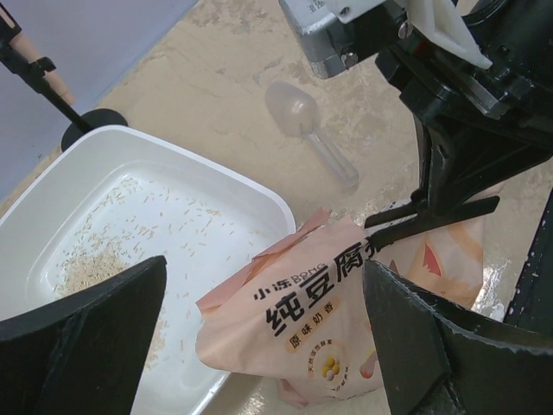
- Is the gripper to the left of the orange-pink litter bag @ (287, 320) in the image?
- Yes
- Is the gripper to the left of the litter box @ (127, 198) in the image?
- No
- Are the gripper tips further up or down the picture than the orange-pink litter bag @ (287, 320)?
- In the picture, the gripper tips appear further up.
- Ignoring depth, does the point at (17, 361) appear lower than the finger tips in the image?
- Yes.
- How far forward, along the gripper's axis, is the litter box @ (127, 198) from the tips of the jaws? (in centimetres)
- About 26.6 cm, forward only.
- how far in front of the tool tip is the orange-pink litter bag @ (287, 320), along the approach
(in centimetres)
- Approx. 1.9 cm.
